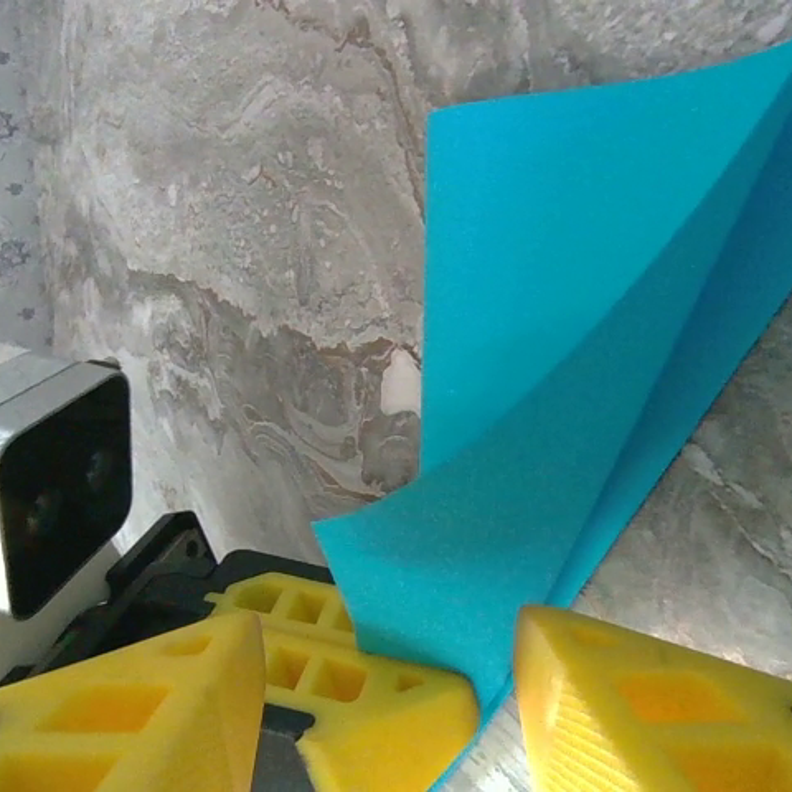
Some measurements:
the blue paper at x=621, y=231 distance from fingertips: 0.08m
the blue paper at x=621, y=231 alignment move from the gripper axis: 0.04m right / 0.05m up
